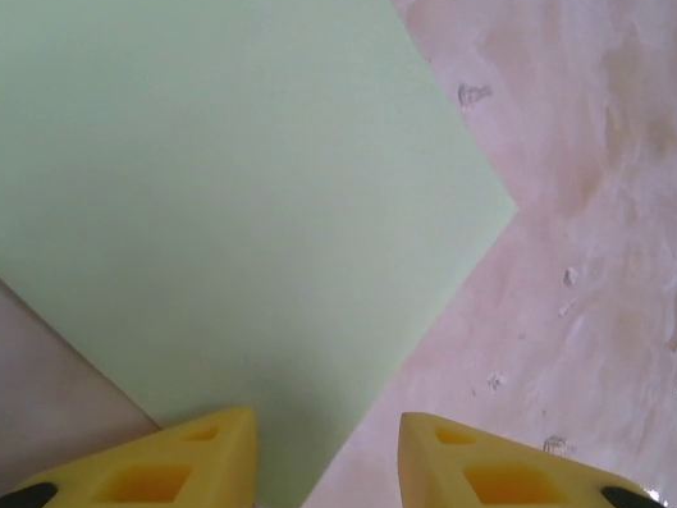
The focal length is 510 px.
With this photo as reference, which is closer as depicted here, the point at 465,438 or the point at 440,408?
the point at 465,438

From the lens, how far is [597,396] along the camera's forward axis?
179 millimetres

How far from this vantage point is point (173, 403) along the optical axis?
0.285 ft

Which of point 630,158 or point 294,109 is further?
point 630,158

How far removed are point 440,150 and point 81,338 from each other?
0.090 m

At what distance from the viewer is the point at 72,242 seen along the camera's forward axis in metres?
0.075

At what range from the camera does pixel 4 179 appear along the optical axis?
0.227 feet

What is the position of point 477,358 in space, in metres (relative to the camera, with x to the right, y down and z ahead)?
(0.038, 0.028, 0.137)

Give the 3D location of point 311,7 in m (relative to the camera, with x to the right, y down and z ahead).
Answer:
(-0.005, -0.050, 0.101)

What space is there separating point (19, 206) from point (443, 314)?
0.311ft

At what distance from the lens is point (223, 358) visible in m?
0.092

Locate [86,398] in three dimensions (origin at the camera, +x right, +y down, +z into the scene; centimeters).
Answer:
(-4.0, 2.3, 7.8)

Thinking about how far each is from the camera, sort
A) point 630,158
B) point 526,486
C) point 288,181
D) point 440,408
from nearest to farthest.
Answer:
1. point 526,486
2. point 288,181
3. point 440,408
4. point 630,158

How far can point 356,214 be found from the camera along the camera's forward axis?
0.110m

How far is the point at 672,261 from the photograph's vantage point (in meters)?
0.214

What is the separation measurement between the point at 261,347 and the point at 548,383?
104mm

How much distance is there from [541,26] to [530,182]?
4.7 cm

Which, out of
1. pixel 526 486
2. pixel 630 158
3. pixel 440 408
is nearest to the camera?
pixel 526 486

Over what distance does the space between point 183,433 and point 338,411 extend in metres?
0.039

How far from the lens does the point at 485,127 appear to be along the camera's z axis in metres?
0.136

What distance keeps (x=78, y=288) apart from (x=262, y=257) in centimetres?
3.2

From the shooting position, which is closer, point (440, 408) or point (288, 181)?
point (288, 181)

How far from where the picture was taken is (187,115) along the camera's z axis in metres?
0.084
